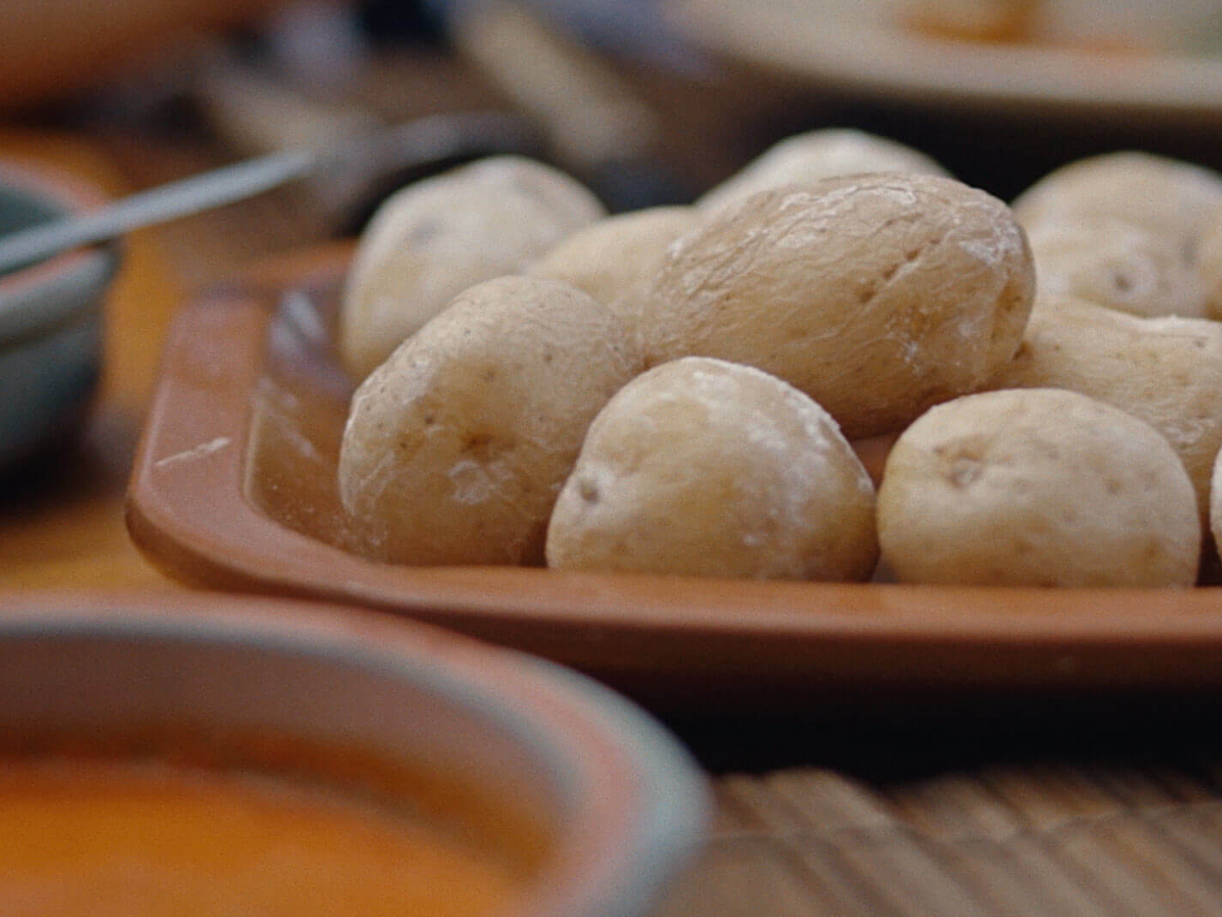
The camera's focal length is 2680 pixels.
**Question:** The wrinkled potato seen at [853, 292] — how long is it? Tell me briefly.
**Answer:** Maybe 6.0 cm.

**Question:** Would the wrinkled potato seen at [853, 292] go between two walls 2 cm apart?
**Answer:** nope

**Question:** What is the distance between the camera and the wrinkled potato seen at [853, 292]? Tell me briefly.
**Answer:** 41.5 cm or so.

